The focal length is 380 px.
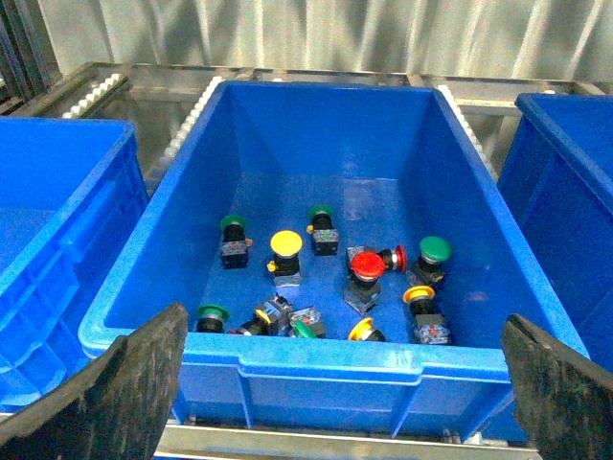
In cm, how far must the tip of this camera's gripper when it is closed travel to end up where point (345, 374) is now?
17.1

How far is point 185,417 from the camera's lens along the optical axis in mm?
363

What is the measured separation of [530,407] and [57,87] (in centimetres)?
110.9

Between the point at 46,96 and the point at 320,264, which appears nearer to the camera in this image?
the point at 320,264

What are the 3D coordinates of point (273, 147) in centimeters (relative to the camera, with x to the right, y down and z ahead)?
(-5.8, -15.8, 68.6)

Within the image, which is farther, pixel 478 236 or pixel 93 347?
pixel 478 236

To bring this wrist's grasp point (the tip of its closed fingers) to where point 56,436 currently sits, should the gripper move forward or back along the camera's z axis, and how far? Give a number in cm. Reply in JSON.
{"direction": "back", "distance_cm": 4.1}

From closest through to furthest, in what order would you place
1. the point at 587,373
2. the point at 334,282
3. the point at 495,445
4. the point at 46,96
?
the point at 587,373 → the point at 495,445 → the point at 334,282 → the point at 46,96

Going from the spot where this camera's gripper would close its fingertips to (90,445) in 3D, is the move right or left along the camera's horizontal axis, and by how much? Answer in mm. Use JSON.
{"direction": "left", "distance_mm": 44}

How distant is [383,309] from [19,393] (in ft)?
1.265

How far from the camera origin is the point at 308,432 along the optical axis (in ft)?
1.190

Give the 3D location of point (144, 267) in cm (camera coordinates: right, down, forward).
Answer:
(-13.8, 2.8, 32.6)

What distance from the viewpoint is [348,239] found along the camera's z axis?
0.585m

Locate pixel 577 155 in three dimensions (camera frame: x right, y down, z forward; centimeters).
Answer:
(31.3, -9.2, 43.7)

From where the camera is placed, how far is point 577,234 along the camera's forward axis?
1.430ft

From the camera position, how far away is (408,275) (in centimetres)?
52.4

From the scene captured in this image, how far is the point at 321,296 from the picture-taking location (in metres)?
0.497

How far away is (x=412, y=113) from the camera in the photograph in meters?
0.635

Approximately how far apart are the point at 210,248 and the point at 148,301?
198 millimetres

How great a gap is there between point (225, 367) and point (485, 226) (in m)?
0.285

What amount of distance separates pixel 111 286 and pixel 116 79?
857 millimetres

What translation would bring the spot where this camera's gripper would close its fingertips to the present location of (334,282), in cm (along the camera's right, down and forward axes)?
(3.0, 4.2, 41.8)

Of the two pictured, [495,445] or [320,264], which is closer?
[495,445]

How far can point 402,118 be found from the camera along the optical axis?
641 millimetres

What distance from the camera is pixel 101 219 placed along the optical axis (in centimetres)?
41.0

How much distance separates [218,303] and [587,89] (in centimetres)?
104.0

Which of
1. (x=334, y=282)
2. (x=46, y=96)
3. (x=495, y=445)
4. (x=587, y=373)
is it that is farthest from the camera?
(x=46, y=96)
